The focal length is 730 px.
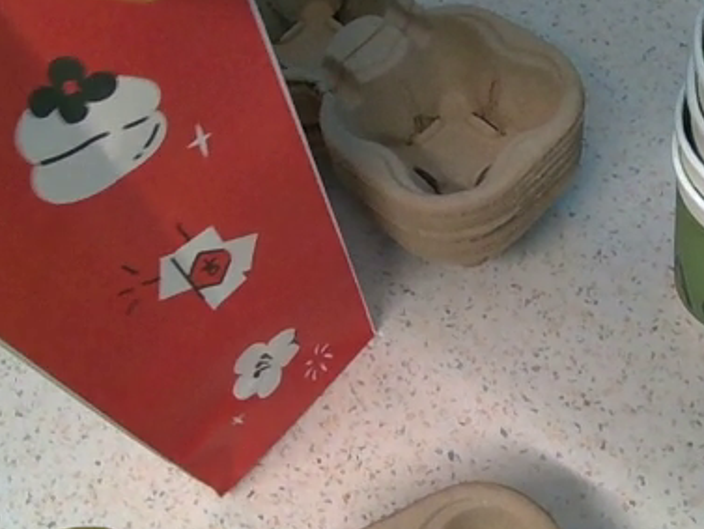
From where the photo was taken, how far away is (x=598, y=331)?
34.4 cm

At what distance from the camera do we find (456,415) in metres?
0.34

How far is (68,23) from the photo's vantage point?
0.537 feet

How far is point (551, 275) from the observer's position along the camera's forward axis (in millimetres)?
366

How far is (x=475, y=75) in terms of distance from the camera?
0.35m

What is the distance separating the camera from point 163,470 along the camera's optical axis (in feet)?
1.20

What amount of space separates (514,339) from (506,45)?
139mm

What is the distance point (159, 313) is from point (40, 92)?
8.9 cm

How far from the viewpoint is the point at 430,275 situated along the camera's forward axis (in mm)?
385

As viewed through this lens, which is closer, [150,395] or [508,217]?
[150,395]

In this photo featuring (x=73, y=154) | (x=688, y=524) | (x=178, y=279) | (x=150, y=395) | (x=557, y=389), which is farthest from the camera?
(x=557, y=389)

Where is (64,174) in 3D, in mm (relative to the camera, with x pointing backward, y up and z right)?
(-185, 22, -70)

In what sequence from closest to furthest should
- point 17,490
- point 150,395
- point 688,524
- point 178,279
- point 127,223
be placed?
point 127,223, point 178,279, point 150,395, point 688,524, point 17,490

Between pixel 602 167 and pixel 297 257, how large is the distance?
0.20 metres

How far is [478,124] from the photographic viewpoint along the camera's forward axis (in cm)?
36.2

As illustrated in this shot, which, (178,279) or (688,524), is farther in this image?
(688,524)

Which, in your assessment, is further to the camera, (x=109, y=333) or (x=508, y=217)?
(x=508, y=217)

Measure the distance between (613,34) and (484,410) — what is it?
9.95 inches

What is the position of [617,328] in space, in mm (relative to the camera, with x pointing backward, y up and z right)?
(-343, -31, 128)

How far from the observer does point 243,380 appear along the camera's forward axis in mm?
300

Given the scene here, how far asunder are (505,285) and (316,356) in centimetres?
10.5

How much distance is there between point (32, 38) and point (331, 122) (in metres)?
0.19

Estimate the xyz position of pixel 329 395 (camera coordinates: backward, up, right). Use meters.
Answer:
(-0.364, -0.065, -0.011)
